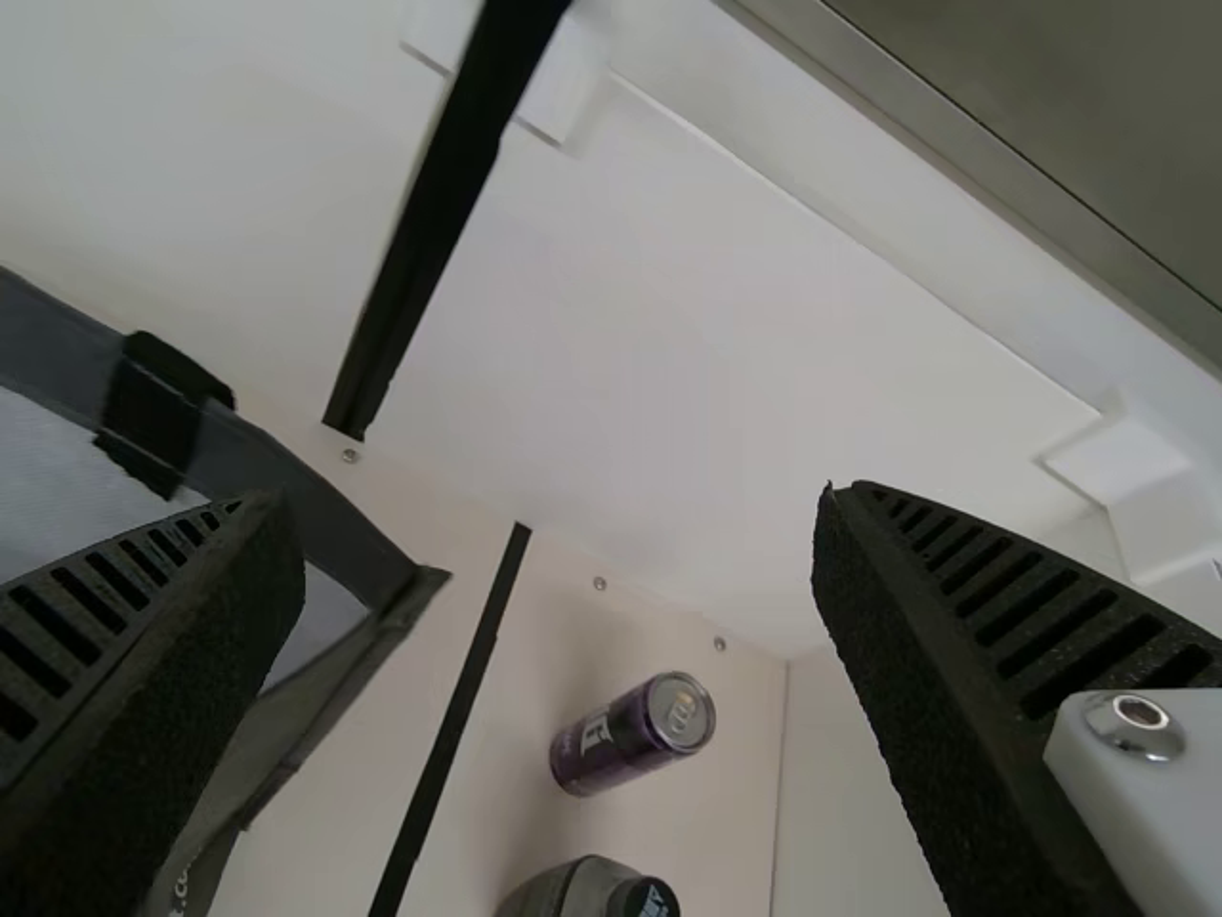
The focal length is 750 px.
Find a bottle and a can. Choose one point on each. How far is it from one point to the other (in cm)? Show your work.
Bottle: at (592, 887), depth ≈ 44.2 cm
Can: at (663, 721), depth ≈ 50.0 cm
Difference across the image ≈ 9.1 cm
Depth difference = 50.0 - 44.2 = 5.8 cm
Total distance = √(difference across the image² + depth difference²) = √(9.1² + 5.8²) = 10.8 cm
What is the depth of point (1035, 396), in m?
0.49
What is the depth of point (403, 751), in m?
0.55
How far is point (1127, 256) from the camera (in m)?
0.57
